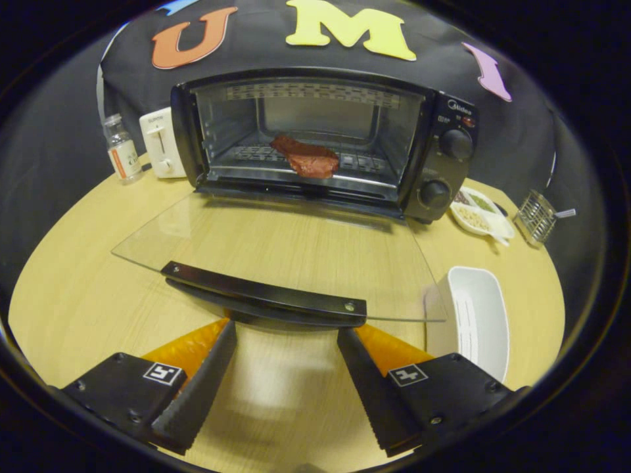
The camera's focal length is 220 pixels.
If you stretched a string from the door handle at (265, 298) straight to the spot at pixel (412, 272), how long would it be? Tell me briefly.
=> 15.5cm
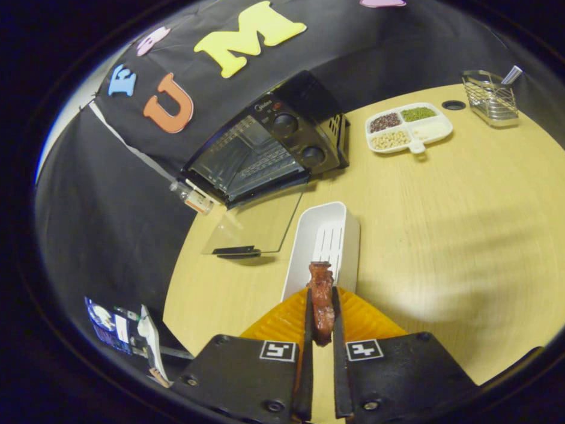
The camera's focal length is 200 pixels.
If you stretched a string from the black toaster oven at (270, 144) straight to the wooden table at (474, 235), how long would it be? Tell me briefly.
=> 55.3cm
